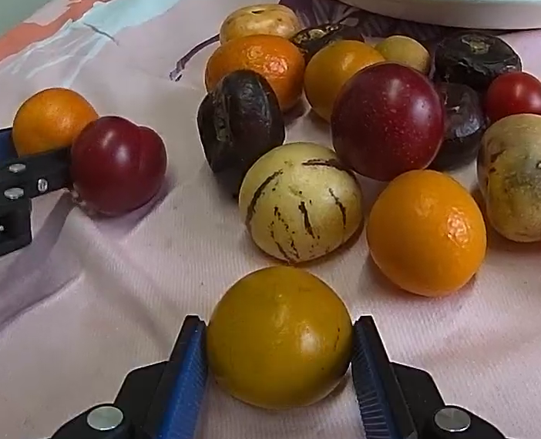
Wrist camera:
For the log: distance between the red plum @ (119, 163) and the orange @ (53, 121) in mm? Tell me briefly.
Straight-line distance, the red plum @ (119, 163) to the orange @ (53, 121): 49 mm.
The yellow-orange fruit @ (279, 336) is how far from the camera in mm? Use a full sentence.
The range from the camera to the yellow-orange fruit @ (279, 336) is 106 mm.
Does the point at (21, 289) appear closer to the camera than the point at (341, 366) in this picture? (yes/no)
no
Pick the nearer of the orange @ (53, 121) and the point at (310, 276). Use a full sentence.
Of the point at (310, 276) and the orange @ (53, 121), the one nearer the lens is the point at (310, 276).
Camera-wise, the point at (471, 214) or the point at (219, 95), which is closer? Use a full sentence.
From the camera's viewpoint, the closer of the point at (471, 214) and the point at (219, 95) is the point at (471, 214).
